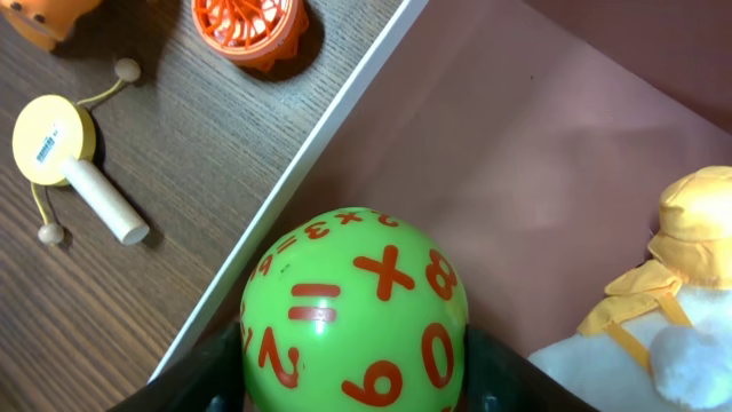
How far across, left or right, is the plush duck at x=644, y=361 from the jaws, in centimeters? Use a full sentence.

Lining my fingers up with the plush duck at x=644, y=361 takes a sideways move of 9 centimeters to the right.

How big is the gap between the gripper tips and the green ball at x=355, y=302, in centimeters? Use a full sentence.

Distance from the claw tips to the green ball at x=355, y=302 is estimated at 2 centimeters.

